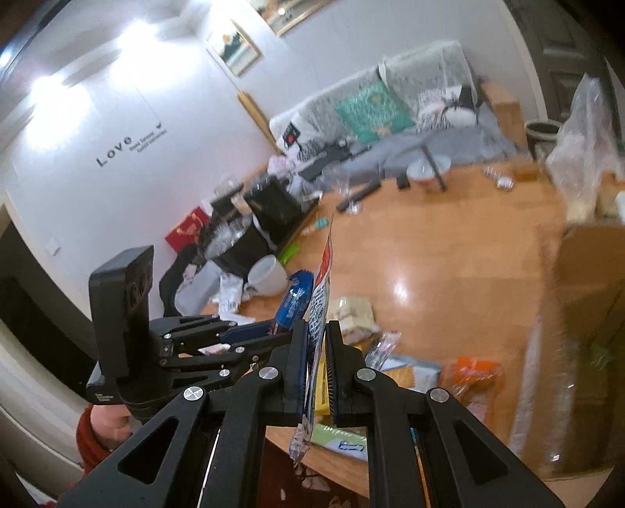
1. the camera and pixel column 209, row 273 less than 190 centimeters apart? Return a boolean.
True
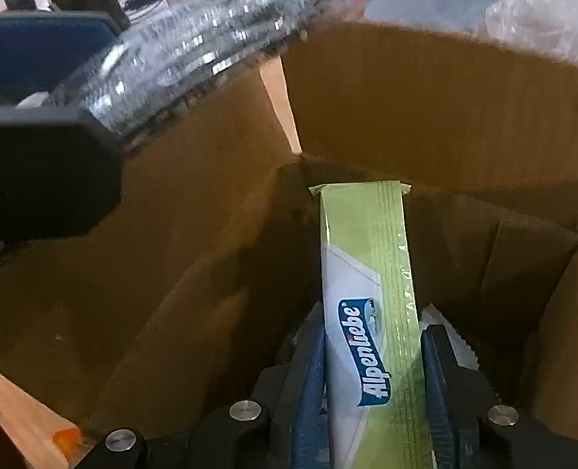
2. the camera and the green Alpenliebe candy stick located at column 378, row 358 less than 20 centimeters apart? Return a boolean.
True
